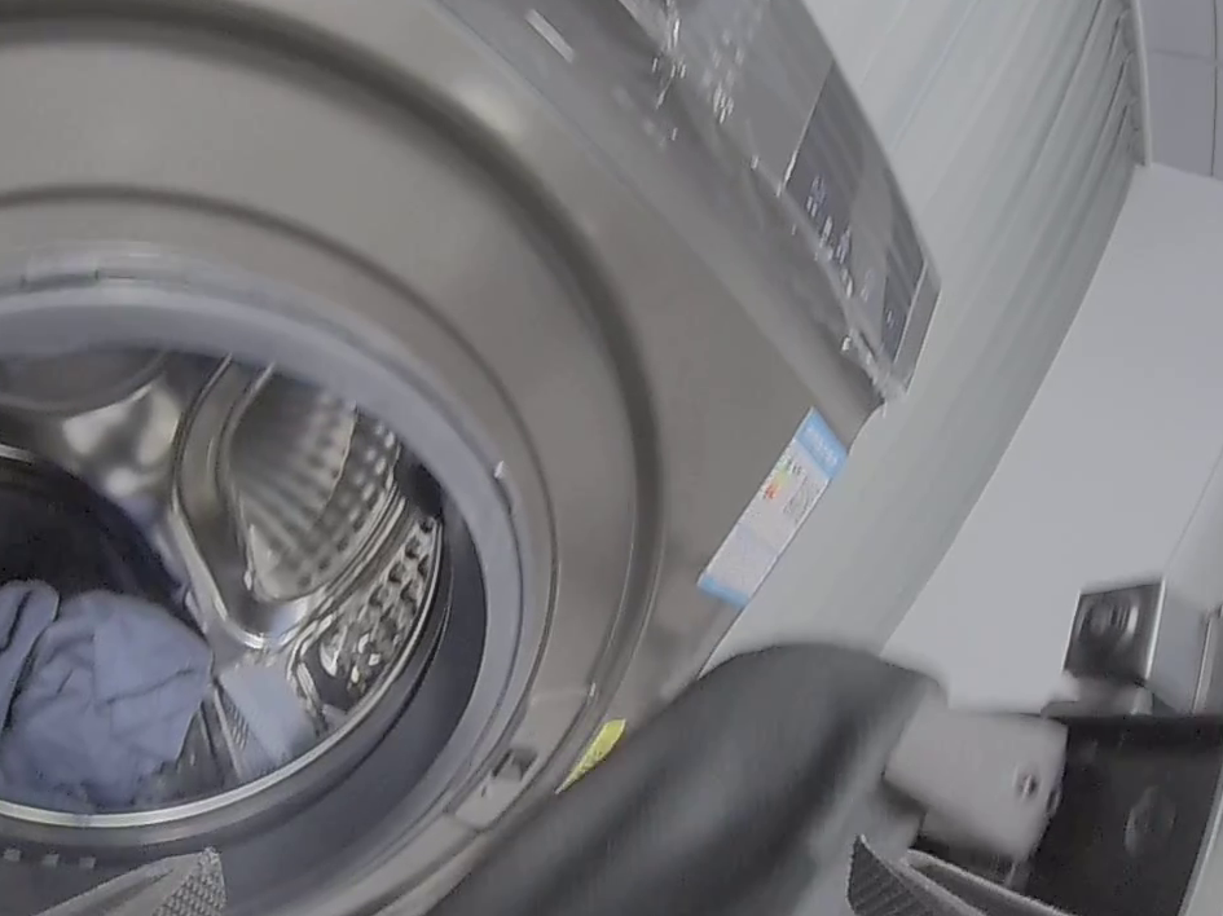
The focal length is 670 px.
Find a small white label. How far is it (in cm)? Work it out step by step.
Pixel: (812, 457)
Endpoints: (720, 598), (831, 431)
Size in the image = √((831 - 720)² + (598 - 431)²) = 201 px
Real size ≈ 11.4 cm
Distance = focal length × real size / size in the image = 670 × 11.4 / 201 = 38.0 cm
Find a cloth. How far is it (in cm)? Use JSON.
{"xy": [44, 699], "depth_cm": 36.7}
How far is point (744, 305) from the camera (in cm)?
27.1
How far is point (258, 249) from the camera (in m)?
0.178
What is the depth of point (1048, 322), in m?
1.952
